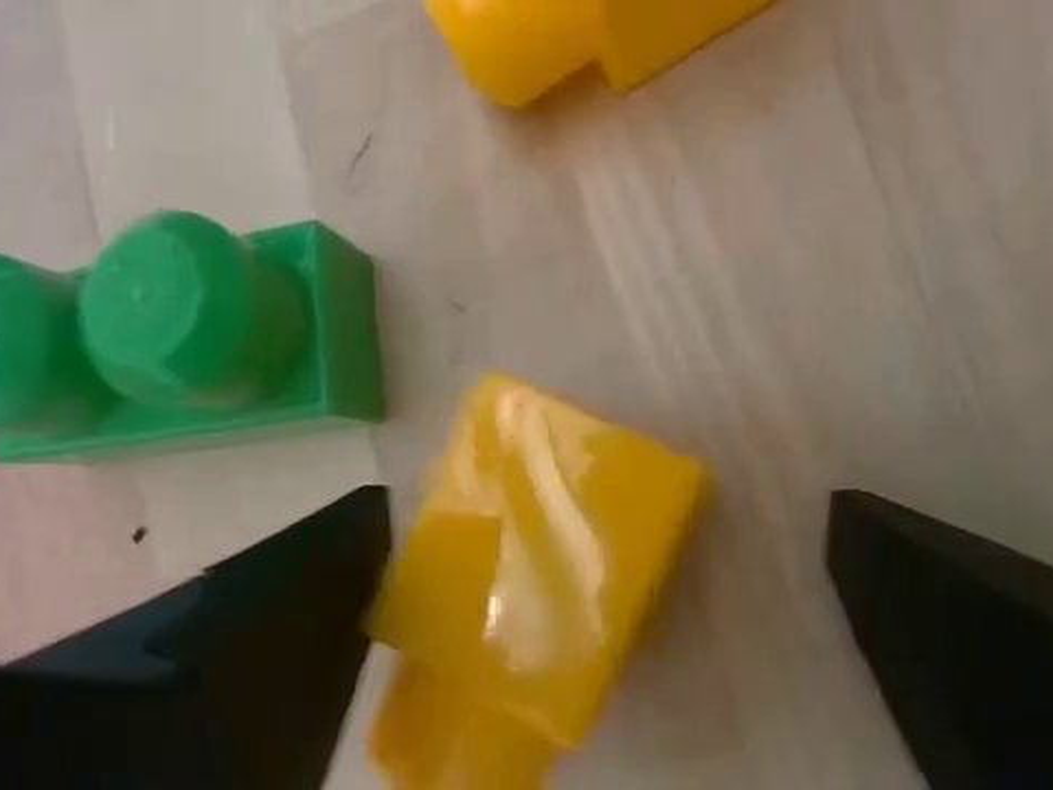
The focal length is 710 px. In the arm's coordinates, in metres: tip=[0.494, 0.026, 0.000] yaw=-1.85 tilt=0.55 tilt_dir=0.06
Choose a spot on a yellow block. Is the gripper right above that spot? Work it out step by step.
Yellow block: pixel (531, 576)
Where the gripper would land: (619, 525)
Error right in the picture: about -0.007 m
Error up in the picture: about -0.006 m
Picture right, in the arm's axes = (cos(yaw), sin(yaw)) = (cos(-1.85), sin(-1.85)) = (-0.276, -0.961)
Picture up, in the arm's axes = (-sin(yaw), cos(yaw)) = (0.961, -0.276)
Move = error right * picture right + error up * picture up = -0.007 * (-0.276, -0.961) + (-0.006) * (0.961, -0.276) = (-0.004, 0.008) m
Target = tip + move = (0.494, 0.026) + (-0.004, 0.008) = (0.490, 0.034) m
Length of the move = sqrt((-0.004)^2 + 0.008^2) = 0.009 m
Lined up (within 0.02 m)? 0.009 < 0.02, so yes
